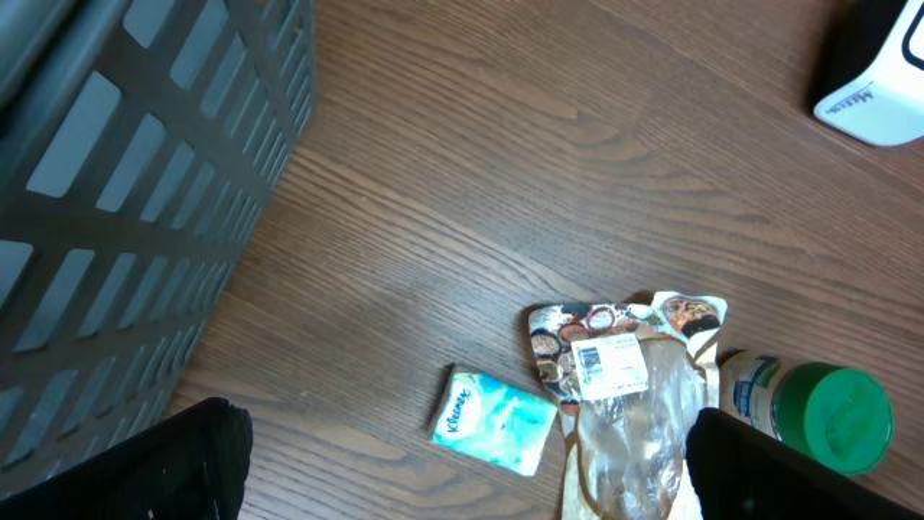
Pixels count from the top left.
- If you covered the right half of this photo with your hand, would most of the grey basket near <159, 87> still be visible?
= yes
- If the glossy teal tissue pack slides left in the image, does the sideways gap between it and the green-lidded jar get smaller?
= no
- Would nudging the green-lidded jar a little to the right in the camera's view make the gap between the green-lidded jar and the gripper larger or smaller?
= larger
